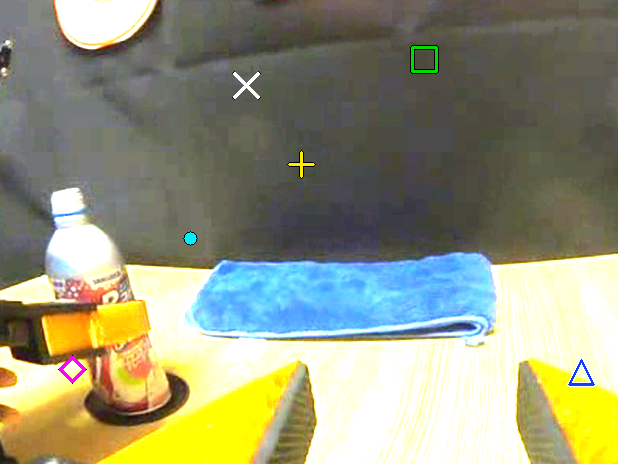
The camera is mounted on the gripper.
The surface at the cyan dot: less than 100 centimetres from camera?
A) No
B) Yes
B) Yes
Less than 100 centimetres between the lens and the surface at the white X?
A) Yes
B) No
A) Yes
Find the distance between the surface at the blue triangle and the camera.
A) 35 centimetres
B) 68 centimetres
A) 35 centimetres
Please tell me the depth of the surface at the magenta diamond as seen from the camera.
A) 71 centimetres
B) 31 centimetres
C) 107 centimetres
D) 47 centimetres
D) 47 centimetres
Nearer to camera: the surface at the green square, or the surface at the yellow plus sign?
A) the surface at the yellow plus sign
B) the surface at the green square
B) the surface at the green square
